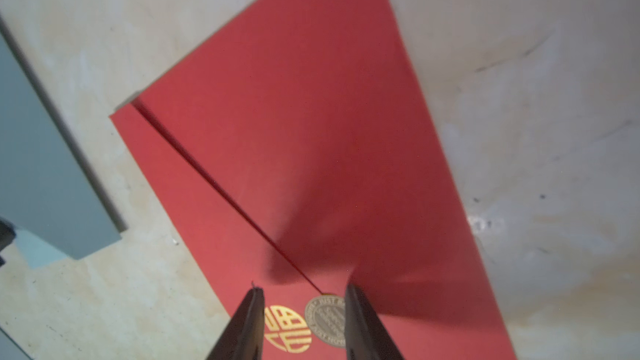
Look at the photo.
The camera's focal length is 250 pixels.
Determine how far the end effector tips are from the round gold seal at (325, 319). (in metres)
0.016 metres, roughly.
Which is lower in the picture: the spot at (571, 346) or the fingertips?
The spot at (571, 346) is lower in the picture.
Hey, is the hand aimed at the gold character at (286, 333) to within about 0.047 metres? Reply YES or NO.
YES
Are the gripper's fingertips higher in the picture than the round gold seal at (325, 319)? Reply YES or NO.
YES.
